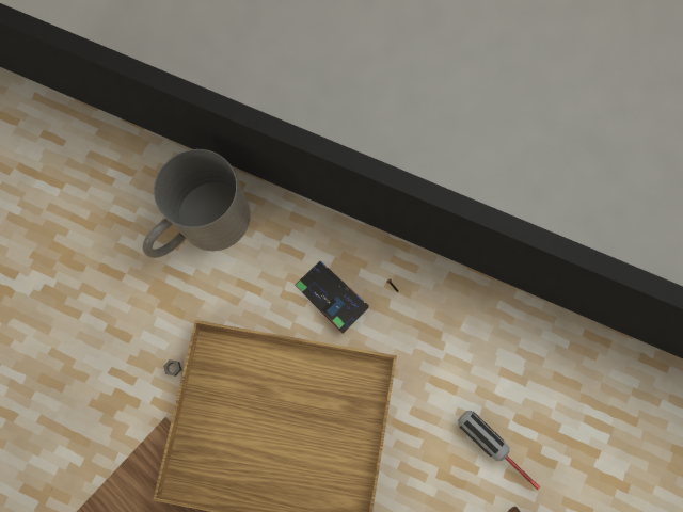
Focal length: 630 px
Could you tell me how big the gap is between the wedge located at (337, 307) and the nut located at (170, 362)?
about 15.1 centimeters
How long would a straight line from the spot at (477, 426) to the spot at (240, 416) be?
about 24.9 centimeters
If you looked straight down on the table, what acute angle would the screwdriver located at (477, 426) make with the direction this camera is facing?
about 44 degrees
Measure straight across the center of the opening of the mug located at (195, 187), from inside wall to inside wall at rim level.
about 8.2 centimeters
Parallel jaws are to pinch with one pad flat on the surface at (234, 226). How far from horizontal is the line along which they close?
about 1 degree
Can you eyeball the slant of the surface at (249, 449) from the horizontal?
about 0 degrees
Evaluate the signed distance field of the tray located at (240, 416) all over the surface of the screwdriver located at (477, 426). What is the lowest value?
about 7.4 centimeters
